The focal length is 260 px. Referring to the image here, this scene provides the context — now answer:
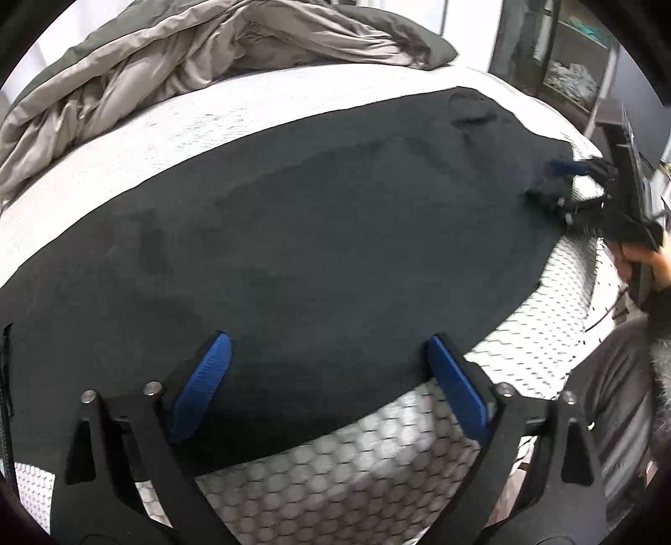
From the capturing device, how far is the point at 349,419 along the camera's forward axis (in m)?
0.120

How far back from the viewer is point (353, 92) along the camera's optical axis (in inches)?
17.97

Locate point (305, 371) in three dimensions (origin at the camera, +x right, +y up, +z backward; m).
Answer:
(-0.012, -0.055, -0.133)

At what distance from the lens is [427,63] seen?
0.721m

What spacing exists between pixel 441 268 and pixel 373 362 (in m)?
0.081

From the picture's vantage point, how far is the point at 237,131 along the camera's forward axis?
0.323m

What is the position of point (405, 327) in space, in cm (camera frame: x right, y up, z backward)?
(4.6, -3.4, -14.6)

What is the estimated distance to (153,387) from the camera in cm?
7.0

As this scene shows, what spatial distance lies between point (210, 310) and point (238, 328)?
2.1cm

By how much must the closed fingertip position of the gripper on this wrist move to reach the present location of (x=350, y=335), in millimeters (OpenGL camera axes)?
(13, -2, -13)

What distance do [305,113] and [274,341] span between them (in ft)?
1.229

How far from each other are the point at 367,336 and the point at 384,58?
1.002m

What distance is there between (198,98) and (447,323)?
65.3cm

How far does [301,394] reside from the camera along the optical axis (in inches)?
4.98

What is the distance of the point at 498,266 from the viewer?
6.51 inches

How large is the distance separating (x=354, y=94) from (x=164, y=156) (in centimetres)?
38.2

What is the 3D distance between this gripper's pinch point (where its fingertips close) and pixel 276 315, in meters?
0.034

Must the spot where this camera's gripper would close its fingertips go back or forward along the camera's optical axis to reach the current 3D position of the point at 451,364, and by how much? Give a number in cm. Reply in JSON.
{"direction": "back", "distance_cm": 3.2}

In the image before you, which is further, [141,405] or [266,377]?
[266,377]

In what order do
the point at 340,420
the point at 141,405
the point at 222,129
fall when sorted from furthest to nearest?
1. the point at 222,129
2. the point at 340,420
3. the point at 141,405

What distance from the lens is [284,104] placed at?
15.74 inches

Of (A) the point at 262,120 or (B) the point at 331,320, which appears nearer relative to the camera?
(B) the point at 331,320

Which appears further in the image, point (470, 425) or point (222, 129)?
point (222, 129)

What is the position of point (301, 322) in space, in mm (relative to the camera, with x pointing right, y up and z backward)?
(-15, -30, -146)

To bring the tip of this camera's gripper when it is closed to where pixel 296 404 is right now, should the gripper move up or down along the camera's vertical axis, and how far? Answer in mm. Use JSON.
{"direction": "down", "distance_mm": 36}

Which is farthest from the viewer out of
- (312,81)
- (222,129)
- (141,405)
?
(312,81)

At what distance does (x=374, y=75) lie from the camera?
22.82 inches
